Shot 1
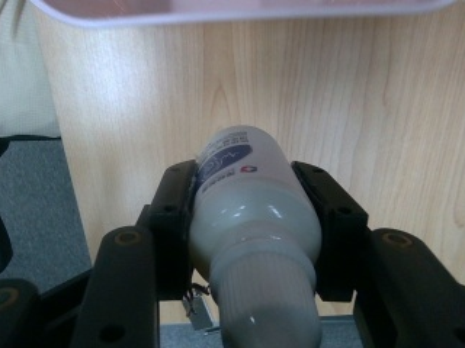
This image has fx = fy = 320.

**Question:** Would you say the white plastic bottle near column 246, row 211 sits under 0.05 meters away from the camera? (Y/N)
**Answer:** N

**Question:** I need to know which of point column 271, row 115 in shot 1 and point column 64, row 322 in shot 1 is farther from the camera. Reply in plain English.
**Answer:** Ranking point column 271, row 115 in shot 1 and point column 64, row 322 in shot 1 by depth, the farther comes out as point column 271, row 115 in shot 1.

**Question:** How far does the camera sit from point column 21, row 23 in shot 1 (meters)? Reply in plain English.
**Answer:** From the lens, point column 21, row 23 in shot 1 is about 0.23 meters away.

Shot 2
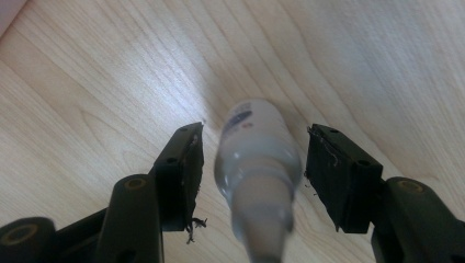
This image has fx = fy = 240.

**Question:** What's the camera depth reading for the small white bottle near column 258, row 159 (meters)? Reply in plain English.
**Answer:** The z-distance from the camera to the small white bottle near column 258, row 159 is 0.07 meters.

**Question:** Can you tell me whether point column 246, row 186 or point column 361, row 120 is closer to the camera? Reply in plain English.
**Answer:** Of the two, point column 246, row 186 and point column 361, row 120, the one nearest the camera is point column 246, row 186.

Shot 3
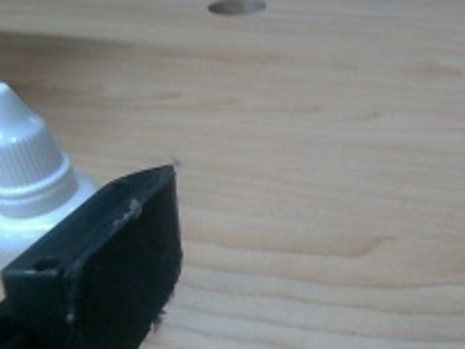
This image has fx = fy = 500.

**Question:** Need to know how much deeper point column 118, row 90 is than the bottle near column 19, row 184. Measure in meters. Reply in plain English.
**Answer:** The depth of point column 118, row 90 exceeds that of the bottle near column 19, row 184 by 0.18 meters.

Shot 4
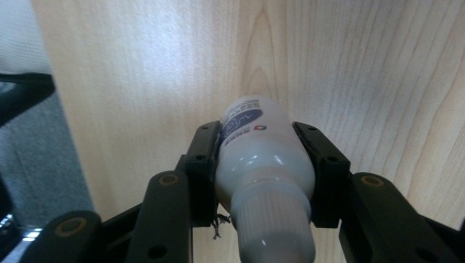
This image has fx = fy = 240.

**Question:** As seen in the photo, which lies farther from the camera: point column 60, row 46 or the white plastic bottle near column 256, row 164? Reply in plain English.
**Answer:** Seen from the camera, of point column 60, row 46 and the white plastic bottle near column 256, row 164 the further one is point column 60, row 46.

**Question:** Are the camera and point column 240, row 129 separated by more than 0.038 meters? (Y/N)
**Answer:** Y

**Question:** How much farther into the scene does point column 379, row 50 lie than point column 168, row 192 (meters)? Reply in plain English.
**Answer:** The range offset of point column 379, row 50 beyond point column 168, row 192 is 0.07 meters.

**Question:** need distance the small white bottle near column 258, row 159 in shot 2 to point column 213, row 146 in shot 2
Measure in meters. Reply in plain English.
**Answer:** The small white bottle near column 258, row 159 in shot 2 and point column 213, row 146 in shot 2 are 0.06 meters apart.

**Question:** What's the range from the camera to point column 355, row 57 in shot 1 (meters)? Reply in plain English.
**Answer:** In camera coordinates, point column 355, row 57 in shot 1 has a depth of 0.24 meters.

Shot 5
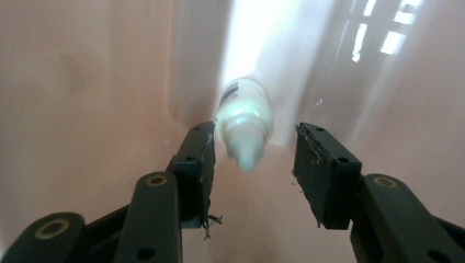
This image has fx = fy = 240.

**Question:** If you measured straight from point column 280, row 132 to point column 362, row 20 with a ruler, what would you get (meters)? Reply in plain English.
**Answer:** Point column 362, row 20 lies at a distance from point column 280, row 132 of about 0.09 meters.

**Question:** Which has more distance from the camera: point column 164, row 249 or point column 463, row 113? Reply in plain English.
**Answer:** As for point column 463, row 113 and point column 164, row 249, the farther away is point column 463, row 113.

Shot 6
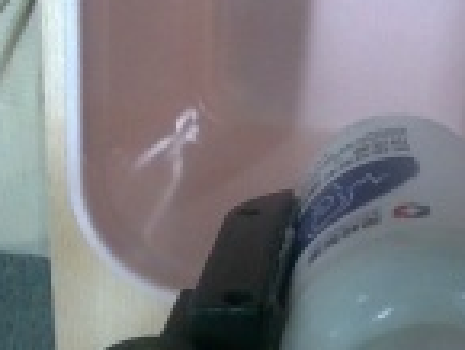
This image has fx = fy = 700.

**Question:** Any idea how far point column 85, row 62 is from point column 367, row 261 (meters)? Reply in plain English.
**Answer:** The real-world distance between point column 85, row 62 and point column 367, row 261 is approximately 0.08 meters.

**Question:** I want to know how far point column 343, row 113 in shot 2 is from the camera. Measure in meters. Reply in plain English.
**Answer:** Seen from the camera, point column 343, row 113 in shot 2 lies at a depth of 0.12 meters.

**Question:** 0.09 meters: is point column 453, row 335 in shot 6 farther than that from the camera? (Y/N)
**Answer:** N

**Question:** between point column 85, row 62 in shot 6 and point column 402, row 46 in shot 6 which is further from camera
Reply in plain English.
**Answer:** Out of point column 85, row 62 in shot 6 and point column 402, row 46 in shot 6, the one further from the camera is point column 402, row 46 in shot 6.

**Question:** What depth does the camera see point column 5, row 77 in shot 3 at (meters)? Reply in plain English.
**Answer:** The distance between the lens and point column 5, row 77 in shot 3 is 0.35 meters.

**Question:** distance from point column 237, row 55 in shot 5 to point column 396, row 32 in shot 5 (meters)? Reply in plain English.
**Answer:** In the real scene, point column 237, row 55 in shot 5 and point column 396, row 32 in shot 5 are separated by 0.10 meters, point to point.

